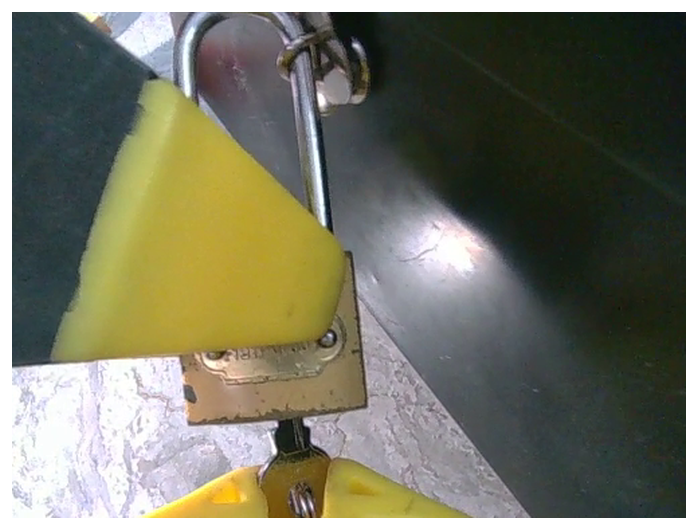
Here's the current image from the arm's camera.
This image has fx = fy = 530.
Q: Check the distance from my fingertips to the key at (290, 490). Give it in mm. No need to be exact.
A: Roughly 8 millimeters.
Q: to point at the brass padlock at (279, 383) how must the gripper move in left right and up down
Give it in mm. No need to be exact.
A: Left by 3 millimeters; up by 24 millimeters.
